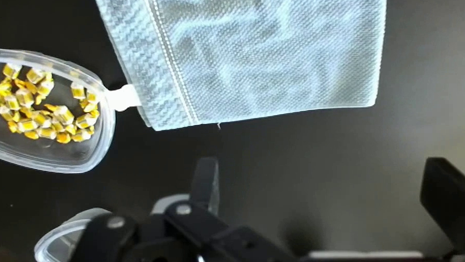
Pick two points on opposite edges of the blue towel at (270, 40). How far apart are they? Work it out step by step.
True size: about 33.9 cm
Edges: (111, 40), (382, 40)
Size in pixels = 382 - 111 = 271 px
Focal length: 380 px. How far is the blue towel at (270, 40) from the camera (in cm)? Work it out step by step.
Depth = focal length * true size / size in pixels = 380 * 33.9 / 271 = 47.5 cm
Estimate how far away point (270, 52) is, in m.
0.49
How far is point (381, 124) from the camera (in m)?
0.58
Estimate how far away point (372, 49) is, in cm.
49.3
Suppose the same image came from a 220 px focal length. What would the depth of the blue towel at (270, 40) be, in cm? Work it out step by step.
Depth = focal length * true size / size in pixels = 220 * 33.9 / 271 = 27.5 cm
